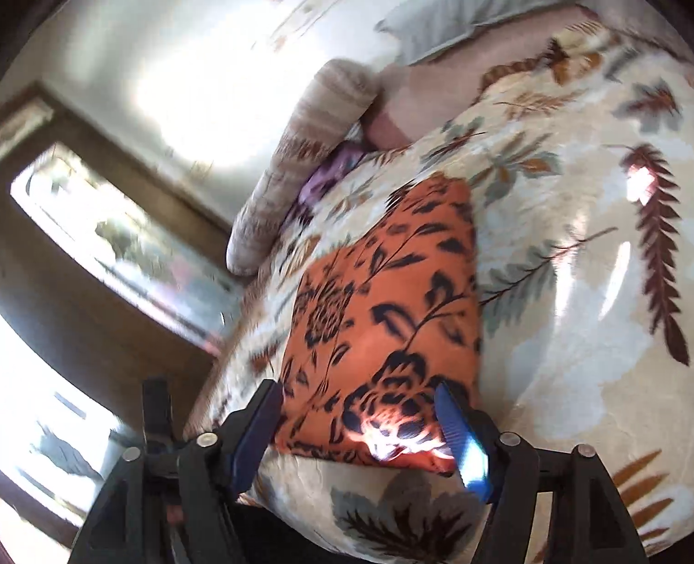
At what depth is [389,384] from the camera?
0.156 metres

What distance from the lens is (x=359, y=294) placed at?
24.1 centimetres

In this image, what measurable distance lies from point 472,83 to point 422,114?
148 mm

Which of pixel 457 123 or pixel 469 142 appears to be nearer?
pixel 469 142

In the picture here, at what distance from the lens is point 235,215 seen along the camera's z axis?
131.5 cm

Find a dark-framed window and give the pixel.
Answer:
(98, 226)

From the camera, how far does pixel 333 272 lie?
0.334 meters

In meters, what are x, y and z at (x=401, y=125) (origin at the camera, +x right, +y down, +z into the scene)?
(0.129, -0.386, 0.609)

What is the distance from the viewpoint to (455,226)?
0.221m

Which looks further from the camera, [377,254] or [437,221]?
[377,254]

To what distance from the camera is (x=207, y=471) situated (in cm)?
5.6

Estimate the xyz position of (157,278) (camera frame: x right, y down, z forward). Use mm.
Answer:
(-784, -31, 975)

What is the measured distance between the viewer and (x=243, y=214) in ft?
2.564

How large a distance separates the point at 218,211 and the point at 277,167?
78.2 cm

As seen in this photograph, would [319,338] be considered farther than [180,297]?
No

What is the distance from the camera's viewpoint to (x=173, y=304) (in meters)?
0.994

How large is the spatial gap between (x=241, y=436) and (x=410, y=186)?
1.525 ft

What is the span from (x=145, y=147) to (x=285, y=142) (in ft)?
3.490
